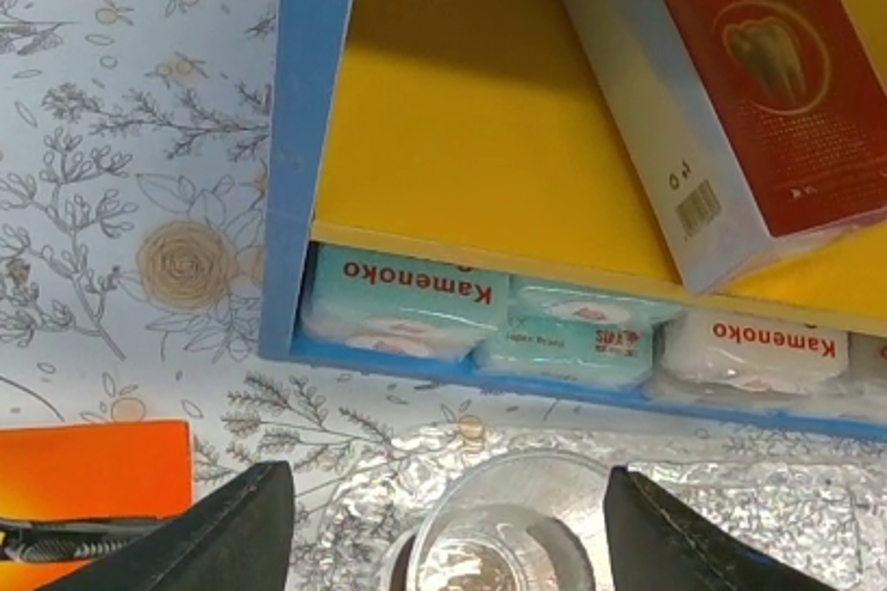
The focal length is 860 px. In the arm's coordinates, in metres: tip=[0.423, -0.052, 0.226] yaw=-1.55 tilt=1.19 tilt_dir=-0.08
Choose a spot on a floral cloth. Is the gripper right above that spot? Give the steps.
Floral cloth: pixel (27, 40)
Going straight down, the gripper lands at: (322, 572)
Error right in the picture ≈ -0.139 m
Error up in the picture ≈ 0.218 m
Picture right, in the arm's axes = (cos(yaw), sin(yaw)) = (cos(-1.55), sin(-1.55)) = (0.021, -1.000)
Picture up, in the arm's axes = (-sin(yaw), cos(yaw)) = (1.000, 0.021)
Move = error right × picture right + error up × picture up = -0.139 × (0.021, -1.000) + 0.218 × (1.000, 0.021) = (0.215, 0.144) m
Target = tip + move = (0.423, -0.052) + (0.215, 0.144) = (0.638, 0.092) m
Length of the move = √(0.215² + 0.144²) = 0.259 m
Lined up (within 0.02 m)? 0.259 ≥ 0.02, so no
